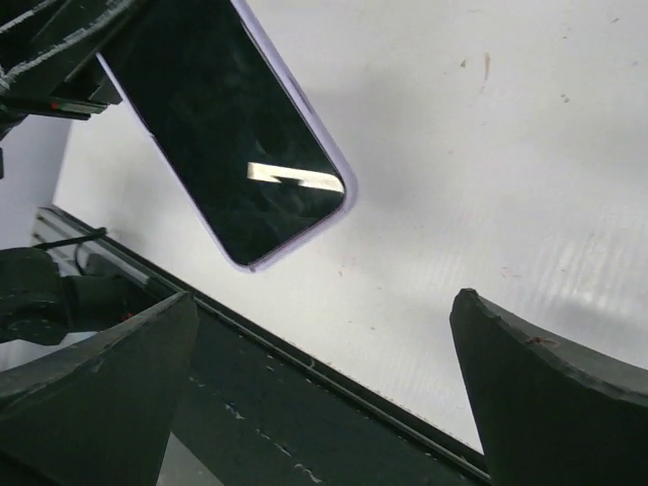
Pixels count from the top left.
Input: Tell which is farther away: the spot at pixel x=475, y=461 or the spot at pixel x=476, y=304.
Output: spot at pixel x=475, y=461
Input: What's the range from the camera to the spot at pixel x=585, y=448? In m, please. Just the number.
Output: 0.072
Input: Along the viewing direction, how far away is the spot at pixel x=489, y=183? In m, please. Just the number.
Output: 0.276
